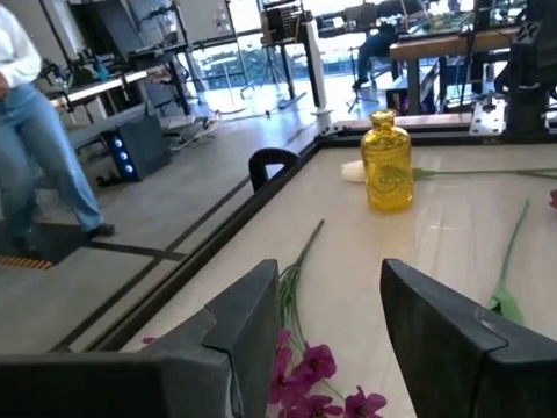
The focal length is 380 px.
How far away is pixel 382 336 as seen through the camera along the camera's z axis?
330mm

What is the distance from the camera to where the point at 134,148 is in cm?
373.5

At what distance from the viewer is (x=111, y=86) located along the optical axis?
12.176 feet

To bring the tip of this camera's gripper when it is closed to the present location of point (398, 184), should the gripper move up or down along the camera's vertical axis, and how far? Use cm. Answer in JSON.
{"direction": "up", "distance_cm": 5.3}

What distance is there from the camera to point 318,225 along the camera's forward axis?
0.516 metres

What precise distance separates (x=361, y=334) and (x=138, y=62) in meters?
4.366

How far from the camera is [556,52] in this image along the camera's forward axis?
513mm

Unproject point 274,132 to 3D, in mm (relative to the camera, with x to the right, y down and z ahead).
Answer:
(-40, -832, 4144)

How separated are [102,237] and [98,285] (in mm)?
654

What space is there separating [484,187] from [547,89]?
0.659 feet

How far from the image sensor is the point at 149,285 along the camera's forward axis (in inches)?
81.84

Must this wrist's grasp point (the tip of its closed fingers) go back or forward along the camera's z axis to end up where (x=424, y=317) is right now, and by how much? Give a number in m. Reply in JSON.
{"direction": "back", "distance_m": 0.033}

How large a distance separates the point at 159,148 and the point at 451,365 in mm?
4177

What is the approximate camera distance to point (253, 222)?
0.567 m

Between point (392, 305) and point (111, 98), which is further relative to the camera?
point (111, 98)

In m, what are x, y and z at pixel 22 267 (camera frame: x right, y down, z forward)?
(-1.729, 0.398, 2.594)

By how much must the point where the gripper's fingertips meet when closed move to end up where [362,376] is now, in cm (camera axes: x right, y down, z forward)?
(5.3, 11.6, 19.1)

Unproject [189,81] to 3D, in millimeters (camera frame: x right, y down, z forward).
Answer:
(-1157, -1663, 4981)

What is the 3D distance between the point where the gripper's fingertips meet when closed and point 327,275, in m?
0.320

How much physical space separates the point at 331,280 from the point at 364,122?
0.525m

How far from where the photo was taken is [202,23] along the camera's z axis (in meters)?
4.357

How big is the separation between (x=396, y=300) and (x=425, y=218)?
1.369 ft

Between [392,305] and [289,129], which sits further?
[289,129]

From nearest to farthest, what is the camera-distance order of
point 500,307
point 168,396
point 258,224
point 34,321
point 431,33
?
1. point 168,396
2. point 500,307
3. point 258,224
4. point 431,33
5. point 34,321

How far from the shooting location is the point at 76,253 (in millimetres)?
2627

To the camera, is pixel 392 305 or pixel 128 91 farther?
pixel 128 91

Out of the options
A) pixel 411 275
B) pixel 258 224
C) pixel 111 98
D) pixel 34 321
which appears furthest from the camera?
pixel 111 98
